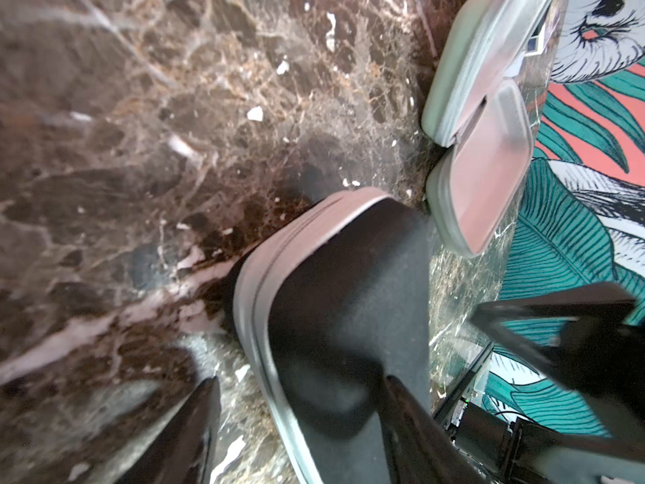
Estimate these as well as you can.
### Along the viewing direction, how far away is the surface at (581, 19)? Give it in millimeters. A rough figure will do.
563

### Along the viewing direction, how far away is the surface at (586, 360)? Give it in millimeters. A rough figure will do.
165

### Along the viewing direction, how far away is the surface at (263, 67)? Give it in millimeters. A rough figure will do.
89

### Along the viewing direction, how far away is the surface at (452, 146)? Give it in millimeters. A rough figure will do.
197

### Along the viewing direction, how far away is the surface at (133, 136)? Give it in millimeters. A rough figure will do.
65

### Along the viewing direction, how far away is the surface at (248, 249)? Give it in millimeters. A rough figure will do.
99

